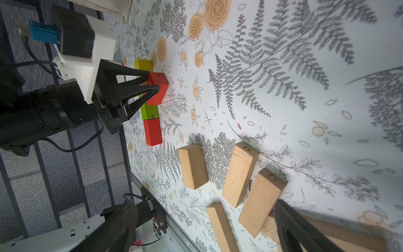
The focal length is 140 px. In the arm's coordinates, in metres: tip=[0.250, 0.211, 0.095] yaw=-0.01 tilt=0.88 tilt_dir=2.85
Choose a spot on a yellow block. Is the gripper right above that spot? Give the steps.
Yellow block: at (142, 64)
Spot straight below the gripper: (265, 165)
Gap right in the picture ≈ -0.268 m
Gap up in the picture ≈ 0.118 m
Picture right, in the arm's axes = (cos(yaw), sin(yaw)) = (cos(-0.01), sin(-0.01)) = (1.000, -0.010)
Picture up, in the arm's axes = (-sin(yaw), cos(yaw)) = (0.010, 1.000)
Move = gap right × picture right + gap up × picture up = -0.268 × (1.000, -0.010) + 0.118 × (0.010, 1.000) = (-0.267, 0.121) m
Goal = tip + move = (0.250, 0.211) + (-0.267, 0.121) = (-0.017, 0.332) m
Length of the move = √((-0.267)² + 0.121²) = 0.293 m
Lined up (within 0.02 m)? 0.293 ≥ 0.02, so no
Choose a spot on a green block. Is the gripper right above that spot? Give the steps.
Green block: at (149, 112)
Spot straight below the gripper: (265, 165)
Gap right in the picture ≈ -0.259 m
Gap up in the picture ≈ 0.024 m
Picture right, in the arm's axes = (cos(yaw), sin(yaw)) = (cos(-0.01), sin(-0.01)) = (1.000, -0.010)
Picture up, in the arm's axes = (-sin(yaw), cos(yaw)) = (0.010, 1.000)
Move = gap right × picture right + gap up × picture up = -0.259 × (1.000, -0.010) + 0.024 × (0.010, 1.000) = (-0.259, 0.027) m
Goal = tip + move = (0.250, 0.211) + (-0.259, 0.027) = (-0.009, 0.238) m
Length of the move = √((-0.259)² + 0.027²) = 0.260 m
Lined up (within 0.02 m)? 0.260 ≥ 0.02, so no
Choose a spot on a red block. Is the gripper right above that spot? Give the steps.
Red block: at (162, 93)
Spot straight below the gripper: (265, 165)
Gap right in the picture ≈ -0.217 m
Gap up in the picture ≈ 0.064 m
Picture right, in the arm's axes = (cos(yaw), sin(yaw)) = (cos(-0.01), sin(-0.01)) = (1.000, -0.010)
Picture up, in the arm's axes = (-sin(yaw), cos(yaw)) = (0.010, 1.000)
Move = gap right × picture right + gap up × picture up = -0.217 × (1.000, -0.010) + 0.064 × (0.010, 1.000) = (-0.216, 0.066) m
Goal = tip + move = (0.250, 0.211) + (-0.216, 0.066) = (0.034, 0.277) m
Length of the move = √((-0.216)² + 0.066²) = 0.226 m
Lined up (within 0.02 m)? 0.226 ≥ 0.02, so no
